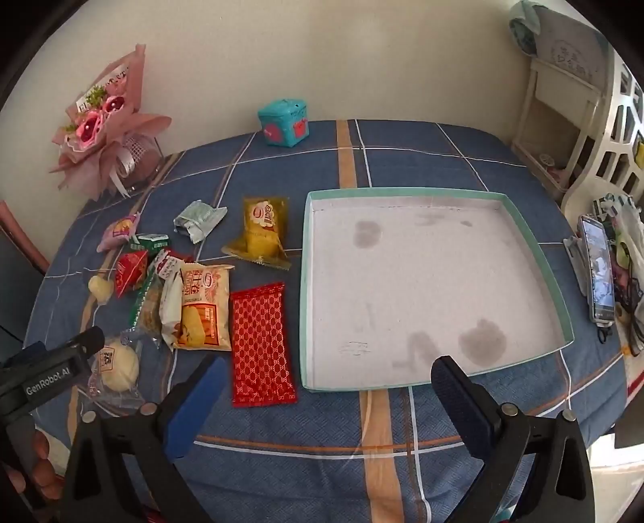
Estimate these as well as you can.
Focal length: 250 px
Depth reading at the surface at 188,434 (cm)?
About 6.3 centimeters from the camera.

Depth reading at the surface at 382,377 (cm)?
About 20.4 centimeters from the camera.

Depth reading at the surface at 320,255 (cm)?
About 27.9 centimeters from the camera.

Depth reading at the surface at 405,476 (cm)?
About 15.0 centimeters from the camera.

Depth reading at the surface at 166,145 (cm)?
About 48.8 centimeters from the camera.

